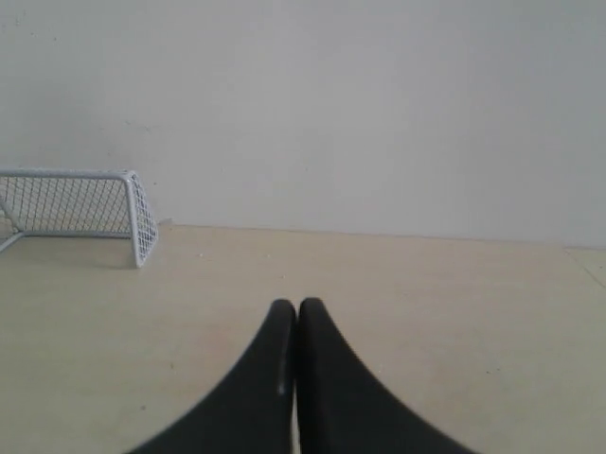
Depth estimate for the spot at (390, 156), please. Along the camera's viewing axis, the spot at (390, 156) is 651 mm out.
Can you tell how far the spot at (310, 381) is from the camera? Looking through the camera, the spot at (310, 381) is about 83 mm away.
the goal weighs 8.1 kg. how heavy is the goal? 8.1 kg
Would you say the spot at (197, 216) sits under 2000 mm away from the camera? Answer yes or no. Yes
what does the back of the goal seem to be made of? it looks like a mesh net.
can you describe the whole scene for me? it's a mostly empty, light tan surface with a plain pale grey wall behind it. a white goal with a mesh net is on the left, partly cut off by the edge of the photo. two dark, pointed gripper fingers poke up from the bottom in the middle.
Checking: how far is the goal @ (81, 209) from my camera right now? The goal @ (81, 209) appears at a camera distance of 665 mm.
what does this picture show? a small white goal with a net stands on a mostly bare tan surface in front of a plain pale wall, with the dark tips of a gripper at the bottom.
